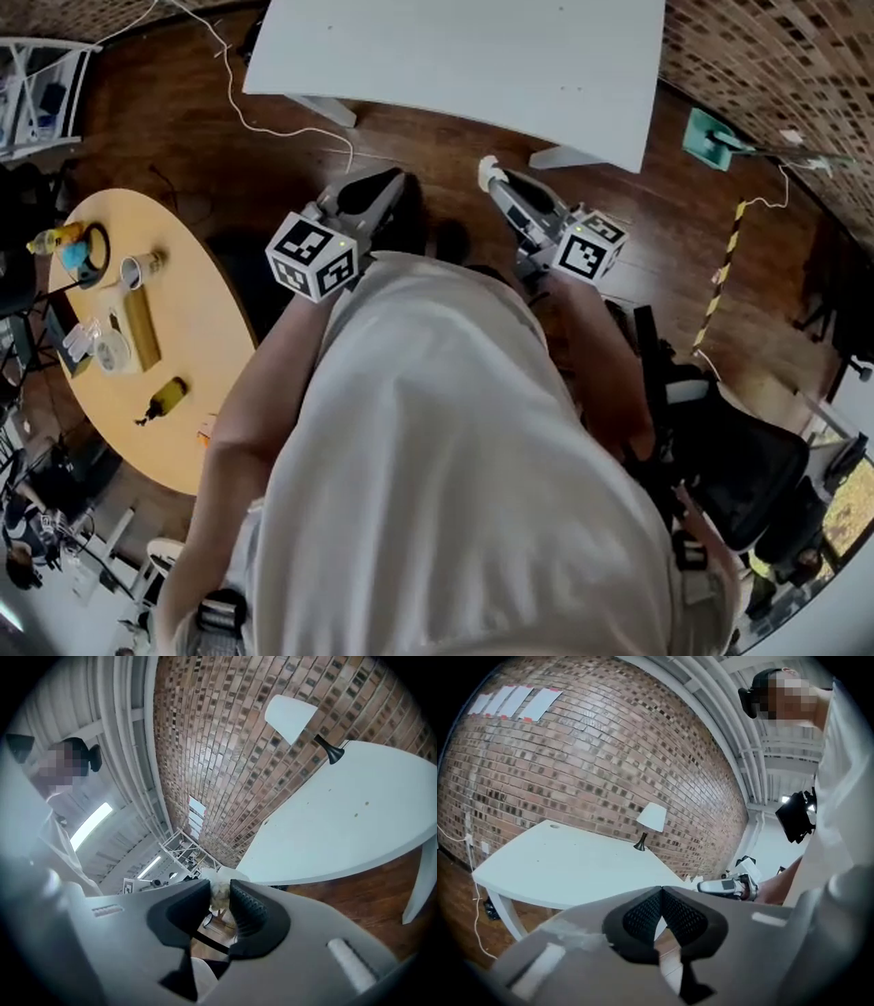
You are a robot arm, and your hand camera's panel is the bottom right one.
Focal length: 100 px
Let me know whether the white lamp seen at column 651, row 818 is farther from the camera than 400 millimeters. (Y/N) Y
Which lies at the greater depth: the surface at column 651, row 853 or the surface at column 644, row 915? surface at column 651, row 853
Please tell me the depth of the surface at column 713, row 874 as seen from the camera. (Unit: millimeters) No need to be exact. 2252
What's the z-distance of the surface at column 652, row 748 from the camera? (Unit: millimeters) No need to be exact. 698
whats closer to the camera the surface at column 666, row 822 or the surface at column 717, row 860 surface at column 666, row 822
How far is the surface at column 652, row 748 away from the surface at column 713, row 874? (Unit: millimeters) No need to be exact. 2667
